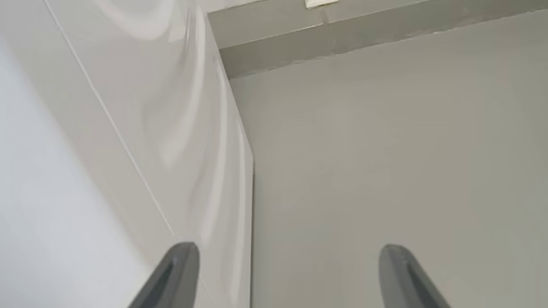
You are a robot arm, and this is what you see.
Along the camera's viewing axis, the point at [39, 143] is 23.4 cm out.
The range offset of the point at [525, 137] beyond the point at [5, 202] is 43.8 cm.
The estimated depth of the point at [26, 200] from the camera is 25.5 cm.
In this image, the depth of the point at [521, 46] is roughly 90.3 cm.
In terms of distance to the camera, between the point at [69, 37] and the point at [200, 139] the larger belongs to the point at [200, 139].
